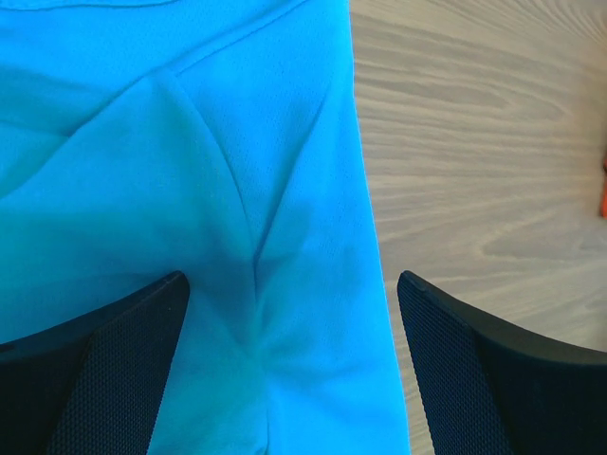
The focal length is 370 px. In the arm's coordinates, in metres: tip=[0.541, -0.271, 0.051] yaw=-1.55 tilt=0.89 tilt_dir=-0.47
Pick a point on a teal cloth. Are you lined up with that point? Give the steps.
Teal cloth: pixel (180, 135)
Going straight down, the gripper lands at: (267, 268)
Offset right in the image ≈ -0.037 m
Offset up in the image ≈ 0.056 m
Image right, in the arm's axes = (cos(yaw), sin(yaw)) = (cos(-1.55), sin(-1.55)) = (0.021, -1.000)
Image up, in the arm's axes = (-sin(yaw), cos(yaw)) = (1.000, 0.021)
Move = offset right × image right + offset up × image up = -0.037 × (0.021, -1.000) + 0.056 × (1.000, 0.021) = (0.055, 0.038) m
New position = tip + move = (0.541, -0.271) + (0.055, 0.038) = (0.596, -0.233) m
Length of the move = √(0.055² + 0.038²) = 0.067 m
Lined up (within 0.02 m)? 0.067 ≥ 0.02, so no
